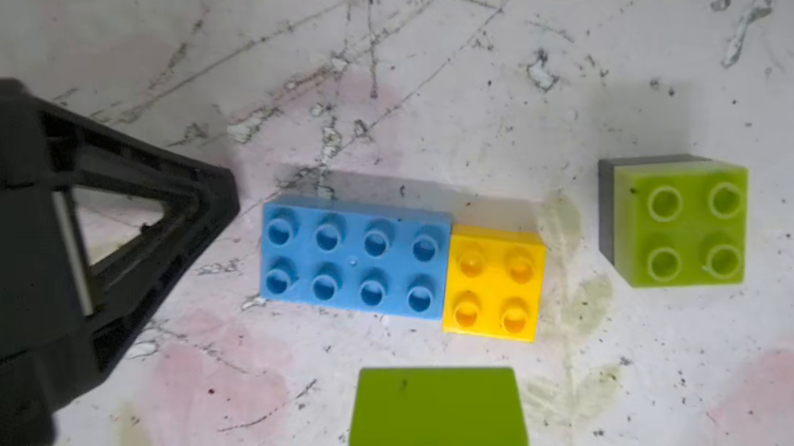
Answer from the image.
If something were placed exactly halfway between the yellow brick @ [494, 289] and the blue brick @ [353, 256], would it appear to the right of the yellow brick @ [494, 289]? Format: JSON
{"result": "no"}
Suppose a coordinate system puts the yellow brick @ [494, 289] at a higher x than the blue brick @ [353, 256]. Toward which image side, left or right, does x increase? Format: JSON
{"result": "right"}
